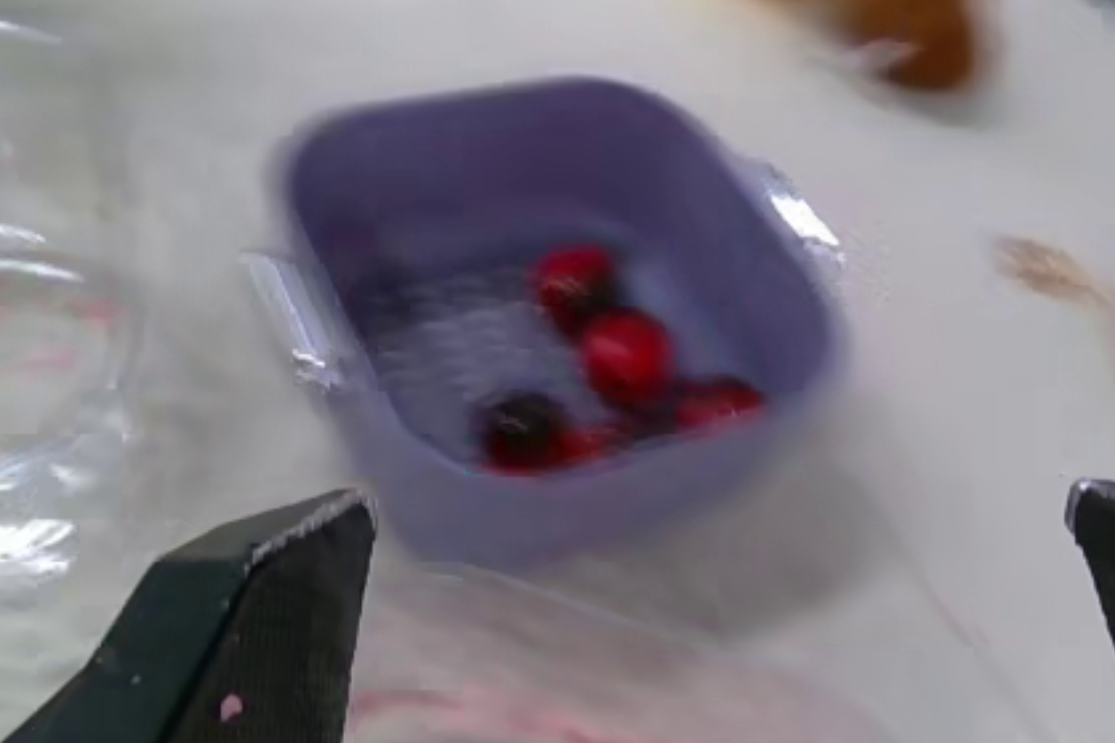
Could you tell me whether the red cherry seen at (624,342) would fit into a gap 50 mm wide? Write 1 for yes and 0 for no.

1

